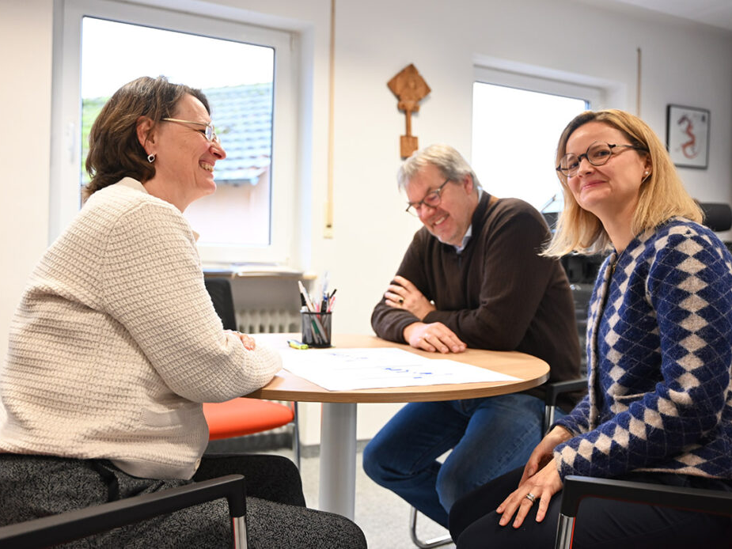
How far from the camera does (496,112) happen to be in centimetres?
398

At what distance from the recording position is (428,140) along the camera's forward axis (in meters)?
3.56

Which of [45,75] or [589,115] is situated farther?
[45,75]

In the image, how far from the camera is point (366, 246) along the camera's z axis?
11.2 feet

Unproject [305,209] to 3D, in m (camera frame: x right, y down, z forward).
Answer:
(-0.32, -0.34, 3.36)

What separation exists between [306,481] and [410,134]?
184cm

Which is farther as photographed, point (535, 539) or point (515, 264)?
point (515, 264)

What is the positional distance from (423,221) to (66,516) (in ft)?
4.93

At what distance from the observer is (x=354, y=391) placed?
1.16 meters

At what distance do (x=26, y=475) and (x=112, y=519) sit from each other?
26 cm

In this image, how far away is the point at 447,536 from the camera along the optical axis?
7.48 ft

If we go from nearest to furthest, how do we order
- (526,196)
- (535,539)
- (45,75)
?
(535,539), (45,75), (526,196)

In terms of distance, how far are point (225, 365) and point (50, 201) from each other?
7.29 feet

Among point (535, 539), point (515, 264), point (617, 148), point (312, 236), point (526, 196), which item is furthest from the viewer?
point (526, 196)

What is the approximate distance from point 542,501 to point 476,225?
1.07 metres

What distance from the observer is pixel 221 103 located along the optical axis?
331cm

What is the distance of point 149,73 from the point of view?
10.5ft

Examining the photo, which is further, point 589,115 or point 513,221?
point 513,221

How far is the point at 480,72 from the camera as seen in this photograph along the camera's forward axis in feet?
12.7

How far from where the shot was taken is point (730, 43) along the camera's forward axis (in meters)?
4.67

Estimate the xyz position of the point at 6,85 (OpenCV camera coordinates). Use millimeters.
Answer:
(-1484, -780, 2705)

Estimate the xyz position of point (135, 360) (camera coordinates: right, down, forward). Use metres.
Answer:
(-0.37, 0.14, 1.05)

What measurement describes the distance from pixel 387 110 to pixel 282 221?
812mm
